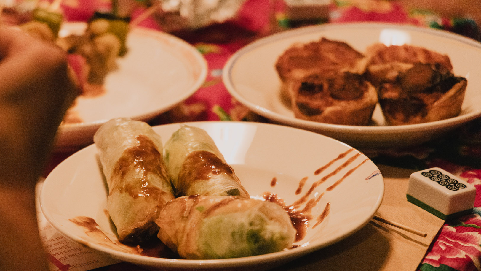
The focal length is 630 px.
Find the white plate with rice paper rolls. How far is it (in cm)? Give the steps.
Location: (210, 194)
Opposite edges: (40, 196), (383, 194)
Apparent size = √((383 - 40)² + (196 - 194)²) = 343 px
Real size ≈ 23.8 cm
Depth = focal length × real size / apparent size = 630 × 23.8 / 343 = 43.7 cm
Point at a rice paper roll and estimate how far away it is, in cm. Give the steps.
Location: (224, 226)
Opposite edges: (156, 223), (295, 229)
Apparent size = √((295 - 156)² + (229 - 223)²) = 139 px
Real size ≈ 8.3 cm
Depth = focal length × real size / apparent size = 630 × 8.3 / 139 = 37.6 cm
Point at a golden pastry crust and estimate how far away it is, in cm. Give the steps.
Location: (421, 95)
Opposite edges: (380, 102), (466, 88)
Apparent size = √((466 - 380)² + (102 - 88)²) = 87 px
Real size ≈ 7.4 cm
Depth = focal length × real size / apparent size = 630 × 7.4 / 87 = 53.6 cm
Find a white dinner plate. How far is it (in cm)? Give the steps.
Location: (254, 175)
Opposite edges: (43, 211), (383, 180)
Apparent size = √((383 - 43)² + (211 - 180)²) = 341 px
Real size ≈ 24.6 cm
Depth = focal length × real size / apparent size = 630 × 24.6 / 341 = 45.4 cm
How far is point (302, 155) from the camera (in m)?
0.487
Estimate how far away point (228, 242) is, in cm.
37.4
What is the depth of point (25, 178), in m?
0.319
